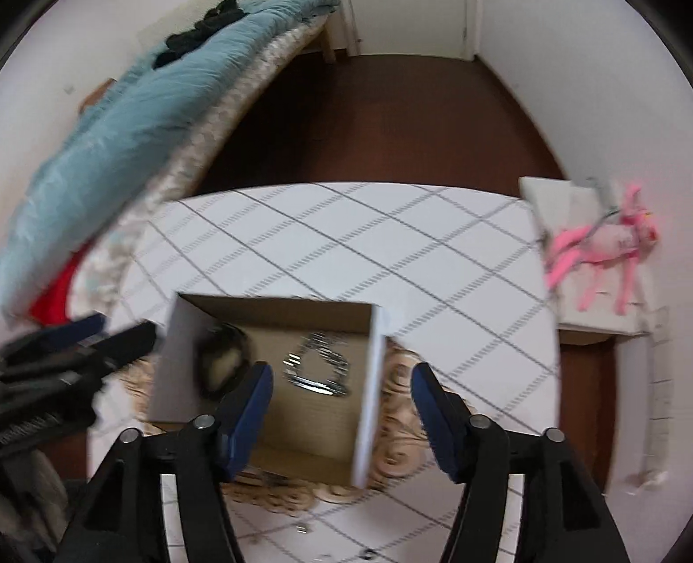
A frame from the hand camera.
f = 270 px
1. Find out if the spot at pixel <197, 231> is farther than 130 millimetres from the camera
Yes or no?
Yes
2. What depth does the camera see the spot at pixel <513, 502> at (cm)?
About 14.9 centimetres
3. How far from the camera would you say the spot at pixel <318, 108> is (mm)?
About 1195 millimetres
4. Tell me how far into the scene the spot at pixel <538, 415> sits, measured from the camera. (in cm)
About 18.1 centimetres
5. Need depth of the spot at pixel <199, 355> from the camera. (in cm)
About 23.2 centimetres
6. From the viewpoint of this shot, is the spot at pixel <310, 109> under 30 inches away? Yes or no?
No
